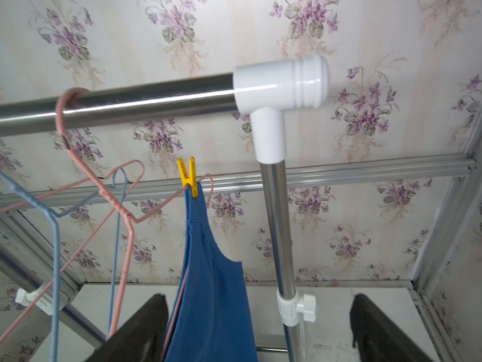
Operator: Is the gripper going to be short of the glossy yellow clothespin even after moving 10 cm in the direction it points?
Robot: Yep.
Operator: What lateral offset do the fingertips have to make up to be aligned with the glossy yellow clothespin, in centimetres? Roughly is fine. Reply in plain English.
Robot: Measured sideways from the fingers, the position of the glossy yellow clothespin is 11 cm left.
